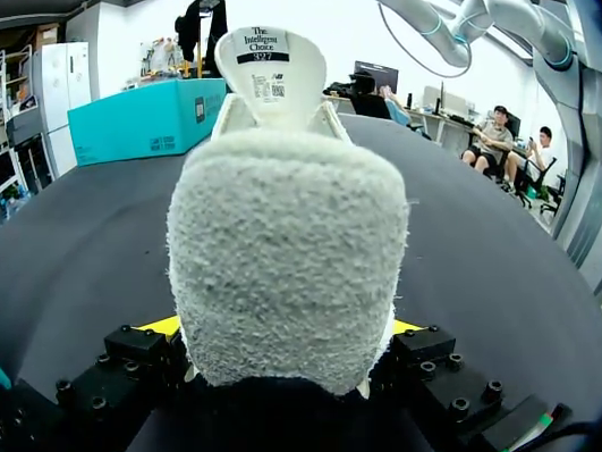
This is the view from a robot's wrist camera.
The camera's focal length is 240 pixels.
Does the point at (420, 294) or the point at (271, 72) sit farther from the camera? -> The point at (420, 294)
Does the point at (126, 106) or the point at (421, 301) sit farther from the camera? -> The point at (126, 106)
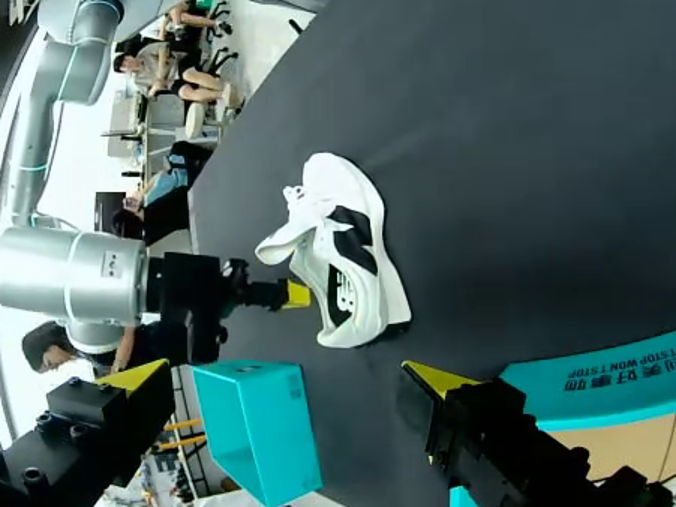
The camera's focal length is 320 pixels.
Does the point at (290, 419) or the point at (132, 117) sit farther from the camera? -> The point at (132, 117)
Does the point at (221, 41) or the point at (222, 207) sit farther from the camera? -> The point at (221, 41)
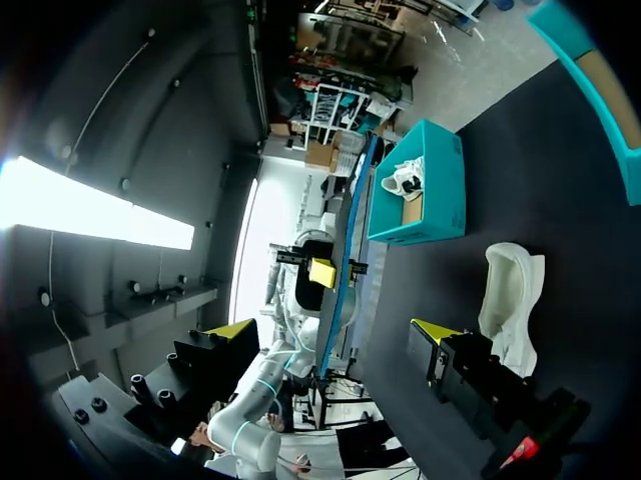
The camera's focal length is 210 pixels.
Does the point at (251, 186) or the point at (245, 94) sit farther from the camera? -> The point at (251, 186)
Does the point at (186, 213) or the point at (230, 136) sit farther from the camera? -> The point at (230, 136)
